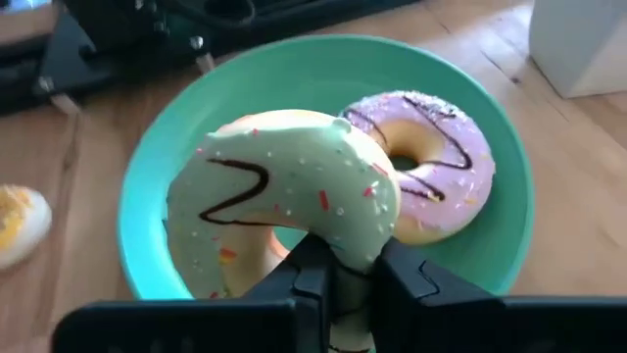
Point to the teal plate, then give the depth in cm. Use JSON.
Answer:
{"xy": [470, 255], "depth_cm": 13.2}

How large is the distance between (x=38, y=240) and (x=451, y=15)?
320 millimetres

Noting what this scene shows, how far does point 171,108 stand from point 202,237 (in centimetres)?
12.4

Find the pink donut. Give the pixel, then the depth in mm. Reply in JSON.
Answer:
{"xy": [432, 186], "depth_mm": 135}

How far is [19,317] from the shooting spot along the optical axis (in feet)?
0.51

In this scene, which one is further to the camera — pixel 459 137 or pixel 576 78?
pixel 576 78

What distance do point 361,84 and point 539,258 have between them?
0.433 feet

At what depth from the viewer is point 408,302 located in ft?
0.20

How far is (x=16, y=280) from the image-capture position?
0.548ft

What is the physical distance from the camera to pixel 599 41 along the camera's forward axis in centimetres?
16.0

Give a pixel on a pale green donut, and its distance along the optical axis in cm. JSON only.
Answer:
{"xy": [284, 192], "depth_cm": 8.0}

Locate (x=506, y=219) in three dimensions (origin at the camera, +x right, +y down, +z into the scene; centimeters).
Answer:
(7.9, 1.8, 13.3)

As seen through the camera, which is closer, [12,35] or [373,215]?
[373,215]

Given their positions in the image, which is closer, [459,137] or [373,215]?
[373,215]

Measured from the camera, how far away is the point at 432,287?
6.1 centimetres

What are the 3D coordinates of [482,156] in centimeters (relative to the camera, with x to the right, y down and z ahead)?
(7.2, -0.9, 14.0)

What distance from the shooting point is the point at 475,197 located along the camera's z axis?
0.432 ft

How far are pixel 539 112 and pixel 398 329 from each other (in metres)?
0.18

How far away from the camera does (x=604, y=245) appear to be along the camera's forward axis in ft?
0.47

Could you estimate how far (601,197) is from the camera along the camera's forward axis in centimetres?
15.5
